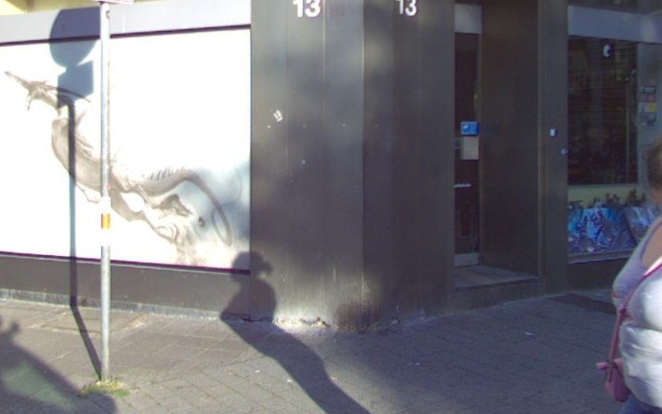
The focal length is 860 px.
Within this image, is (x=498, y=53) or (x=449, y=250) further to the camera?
(x=498, y=53)

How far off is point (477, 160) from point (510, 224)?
24.3 inches

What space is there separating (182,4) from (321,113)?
1.47m

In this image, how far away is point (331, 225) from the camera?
663cm

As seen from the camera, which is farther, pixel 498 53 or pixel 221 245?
pixel 498 53

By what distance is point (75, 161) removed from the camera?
7.32m

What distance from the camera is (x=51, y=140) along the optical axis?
7356mm

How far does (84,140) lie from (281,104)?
187cm

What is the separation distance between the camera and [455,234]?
711cm

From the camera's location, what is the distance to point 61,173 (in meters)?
7.37

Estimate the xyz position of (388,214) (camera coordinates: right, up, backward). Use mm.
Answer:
(398, -50, -6597)

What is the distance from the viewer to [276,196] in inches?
265

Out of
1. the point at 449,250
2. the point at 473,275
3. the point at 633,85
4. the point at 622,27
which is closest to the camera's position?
the point at 449,250

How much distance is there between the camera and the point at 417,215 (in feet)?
22.7

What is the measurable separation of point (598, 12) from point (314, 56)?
115 inches

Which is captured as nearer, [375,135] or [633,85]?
[375,135]

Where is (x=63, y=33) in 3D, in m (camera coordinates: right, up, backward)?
(-2.32, 1.47, -7.18)

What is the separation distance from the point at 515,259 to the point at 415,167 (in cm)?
177

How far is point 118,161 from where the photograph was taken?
718cm

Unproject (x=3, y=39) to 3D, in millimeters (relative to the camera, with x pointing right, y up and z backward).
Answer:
(-2976, 1479, -7401)

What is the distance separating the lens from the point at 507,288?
7606 millimetres

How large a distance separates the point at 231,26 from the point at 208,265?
190 cm

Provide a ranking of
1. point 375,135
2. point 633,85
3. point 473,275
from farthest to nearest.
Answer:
point 633,85 > point 473,275 > point 375,135
